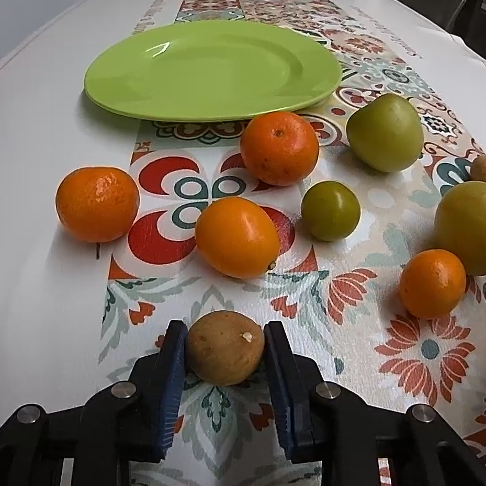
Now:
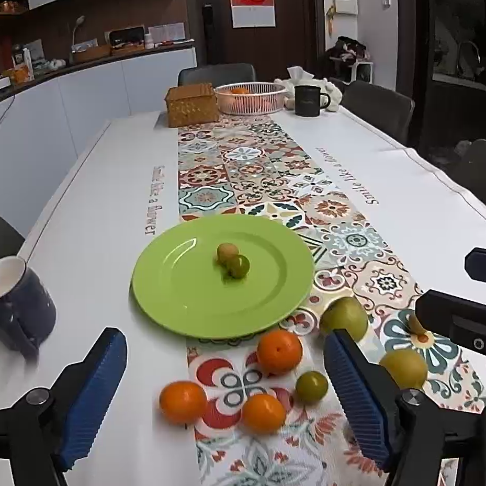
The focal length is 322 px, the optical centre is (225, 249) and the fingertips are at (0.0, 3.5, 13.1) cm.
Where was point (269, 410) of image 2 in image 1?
[247, 227]
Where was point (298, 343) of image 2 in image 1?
[312, 136]
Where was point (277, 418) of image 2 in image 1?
[260, 248]
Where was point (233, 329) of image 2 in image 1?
[210, 112]
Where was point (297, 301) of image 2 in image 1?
[314, 97]
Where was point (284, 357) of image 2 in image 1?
[287, 146]
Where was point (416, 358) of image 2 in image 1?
out of view
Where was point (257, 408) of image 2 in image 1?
[225, 218]
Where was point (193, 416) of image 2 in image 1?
[111, 231]
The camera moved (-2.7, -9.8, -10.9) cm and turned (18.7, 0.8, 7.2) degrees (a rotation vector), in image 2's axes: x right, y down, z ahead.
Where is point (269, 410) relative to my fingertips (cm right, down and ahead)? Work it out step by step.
In image 1: (247, 227)
Lens distortion: too large to triangulate
Estimated depth ≈ 23.3 cm
Right of the camera ≈ 3.6 cm
Down from the camera ≈ 12.9 cm
From the fingertips = (right, down, depth) − fingertips = (3.6, 12.9, 23.3) − (0.0, 3.5, 13.1) = (3.6, 9.4, 10.2) cm
If I closed now, would that point be between the fingertips? no
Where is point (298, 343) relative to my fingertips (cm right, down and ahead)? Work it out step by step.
In image 1: (312, 136)
Lens distortion: too large to triangulate
Estimated depth ≈ 28.0 cm
Right of the camera ≈ 6.7 cm
Down from the camera ≈ 8.6 cm
From the fingertips = (right, down, depth) − fingertips = (6.7, 8.6, 28.0) − (0.0, 3.5, 13.1) = (6.7, 5.1, 14.9) cm
If I closed now, would that point be between the fingertips? no
